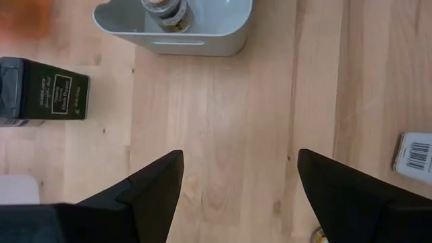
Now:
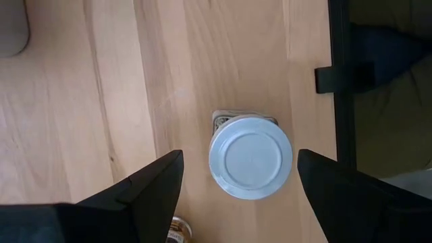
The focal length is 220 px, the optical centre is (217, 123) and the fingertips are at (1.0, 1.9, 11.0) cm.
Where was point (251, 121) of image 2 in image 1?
out of view
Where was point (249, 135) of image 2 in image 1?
out of view
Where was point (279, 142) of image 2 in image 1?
out of view
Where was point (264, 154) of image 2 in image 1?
out of view
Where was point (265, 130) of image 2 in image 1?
out of view
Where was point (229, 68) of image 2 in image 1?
[423, 97]
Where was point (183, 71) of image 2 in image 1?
[376, 92]
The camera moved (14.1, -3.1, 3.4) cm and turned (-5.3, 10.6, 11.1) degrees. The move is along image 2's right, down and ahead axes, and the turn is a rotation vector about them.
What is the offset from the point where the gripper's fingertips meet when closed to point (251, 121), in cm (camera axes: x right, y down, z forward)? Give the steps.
Match in image 1: out of view, so can't triangulate
Estimated depth ≈ 11.3 cm
Right of the camera = (x - centre x) · depth / focal length = (251 - 217) · 11.3 / 220 = 1.7 cm
Down from the camera = (y - centre y) · depth / focal length = (121 - 123) · 11.3 / 220 = -0.1 cm
Offset = (right, down, depth) - fingertips = (1.7, -0.1, 11.3) - (1.0, 1.9, 11.0) = (0.7, -2.0, 0.3) cm
If I closed now, would that point be between the fingertips? maybe
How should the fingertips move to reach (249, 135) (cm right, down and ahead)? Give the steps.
Match in image 1: out of view, so can't triangulate
Estimated depth ≈ 11.3 cm
Right of the camera = (x - centre x) · depth / focal length = (249 - 217) · 11.3 / 220 = 1.6 cm
Down from the camera = (y - centre y) · depth / focal length = (135 - 123) · 11.3 / 220 = 0.6 cm
Offset = (right, down, depth) - fingertips = (1.6, 0.6, 11.3) - (1.0, 1.9, 11.0) = (0.6, -1.3, 0.3) cm
If I closed now, would that point be between the fingertips? maybe
